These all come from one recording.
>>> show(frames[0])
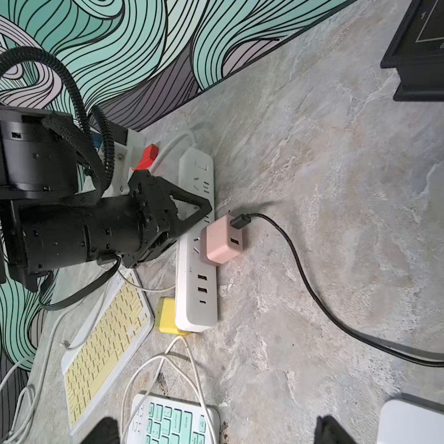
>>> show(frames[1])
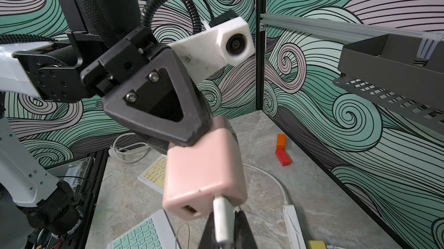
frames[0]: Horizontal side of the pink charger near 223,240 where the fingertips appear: left
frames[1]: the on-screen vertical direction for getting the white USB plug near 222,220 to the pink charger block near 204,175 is up
